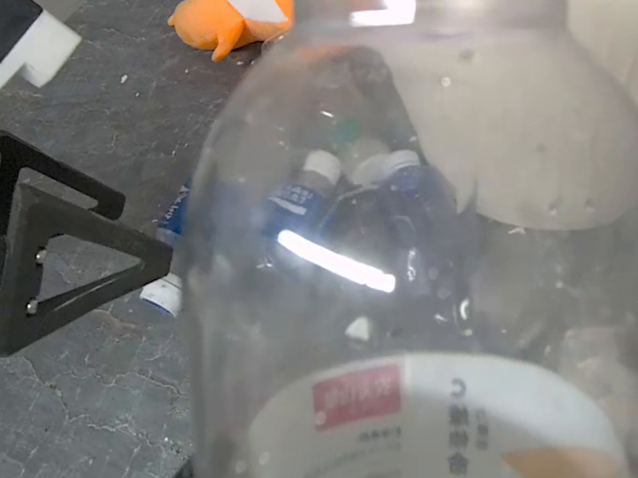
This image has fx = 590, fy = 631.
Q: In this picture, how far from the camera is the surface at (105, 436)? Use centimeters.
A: Approximately 47 centimeters.
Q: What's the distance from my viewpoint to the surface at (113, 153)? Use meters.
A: Approximately 0.61 meters.
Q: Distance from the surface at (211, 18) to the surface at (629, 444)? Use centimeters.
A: Approximately 58 centimeters.
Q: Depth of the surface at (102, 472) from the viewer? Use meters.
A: Approximately 0.46 meters.
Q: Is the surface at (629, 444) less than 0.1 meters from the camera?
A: Yes.
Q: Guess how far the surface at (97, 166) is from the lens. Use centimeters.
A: Approximately 61 centimeters.
